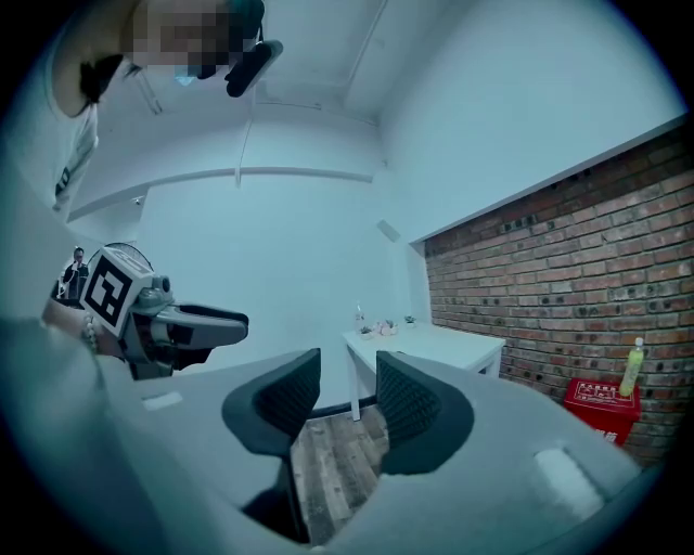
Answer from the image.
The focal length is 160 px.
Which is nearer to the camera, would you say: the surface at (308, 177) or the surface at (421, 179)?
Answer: The surface at (421, 179).
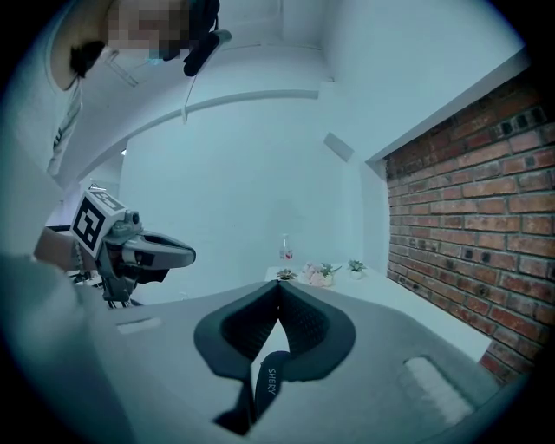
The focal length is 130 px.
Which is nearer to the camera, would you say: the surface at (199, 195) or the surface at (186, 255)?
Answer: The surface at (186, 255).
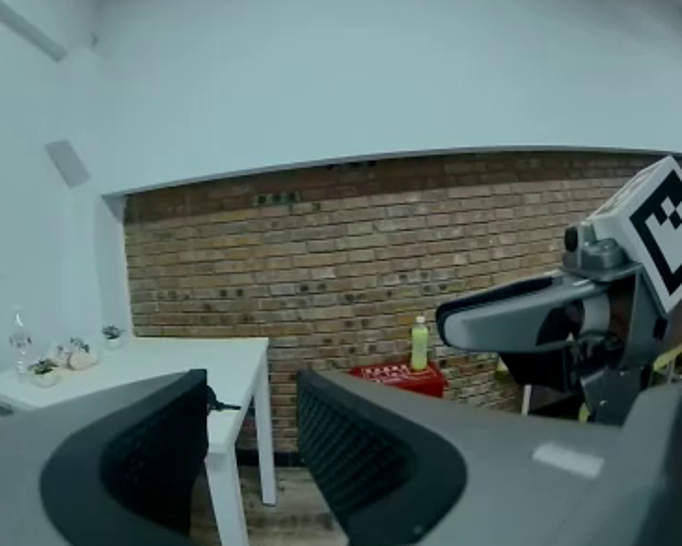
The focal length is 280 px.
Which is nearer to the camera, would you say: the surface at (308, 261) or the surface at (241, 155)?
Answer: The surface at (241, 155).
